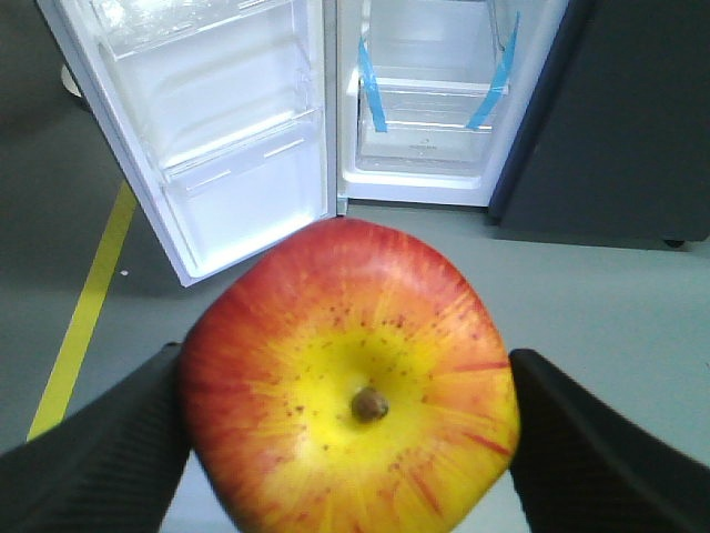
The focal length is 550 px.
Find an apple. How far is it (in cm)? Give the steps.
Position in the image: (348, 393)
Edges: (180, 375), (510, 375)
Span in pixels = 510 - 180 = 330 px
Actual span ≈ 5.2 cm
Depth = focal length · actual span / span in pixels = 550 · 5.2 / 330 = 8.7 cm
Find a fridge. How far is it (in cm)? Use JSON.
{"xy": [250, 116], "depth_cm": 97.5}
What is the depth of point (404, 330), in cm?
9.0
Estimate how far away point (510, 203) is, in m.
1.207
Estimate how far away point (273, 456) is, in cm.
8.3
